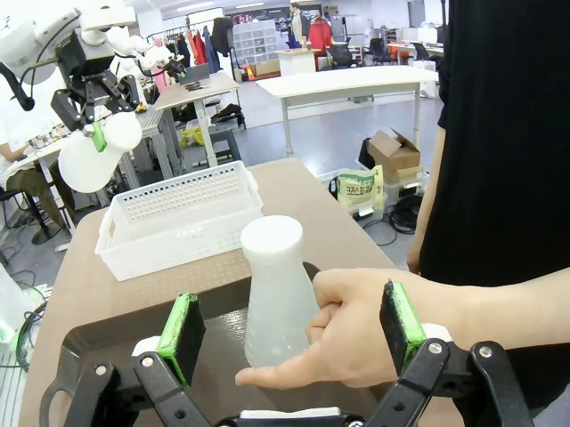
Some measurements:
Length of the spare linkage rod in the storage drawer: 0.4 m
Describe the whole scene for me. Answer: A person in black is reaching over a tan table, with a hand at a translucent white bottle that's above a dark tray. A white perforated basket sits behind it, and green-padded gripper fingers show at the bottom of the frame. The background is a busy workshop with white tables, hanging clothes, cardboard boxes and another robot arm at upper left.
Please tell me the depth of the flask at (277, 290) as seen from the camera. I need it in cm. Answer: Approx. 25 centimetres
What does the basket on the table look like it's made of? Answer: White plastic
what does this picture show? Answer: A gripper's view of a hand at a white bottle over a dark tray, with a white basket on the table and a cluttered workshop behind.
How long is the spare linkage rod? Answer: 0.4 m
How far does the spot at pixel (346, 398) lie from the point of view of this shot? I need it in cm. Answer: Approx. 30 centimetres
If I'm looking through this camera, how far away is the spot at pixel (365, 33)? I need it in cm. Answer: Approx. 549 centimetres
